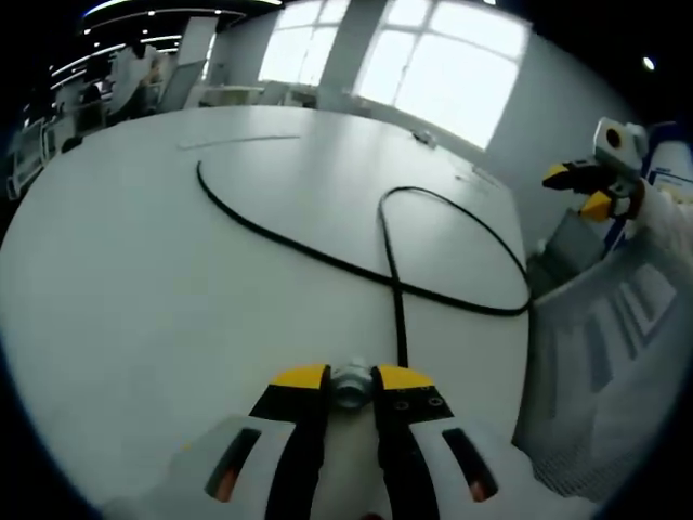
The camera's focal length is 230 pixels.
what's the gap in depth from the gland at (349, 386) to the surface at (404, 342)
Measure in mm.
55 mm
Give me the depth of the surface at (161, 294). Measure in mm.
117 mm
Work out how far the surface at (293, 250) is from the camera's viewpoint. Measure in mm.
191 mm
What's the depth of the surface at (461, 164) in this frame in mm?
1178 mm
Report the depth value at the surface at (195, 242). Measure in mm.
161 mm
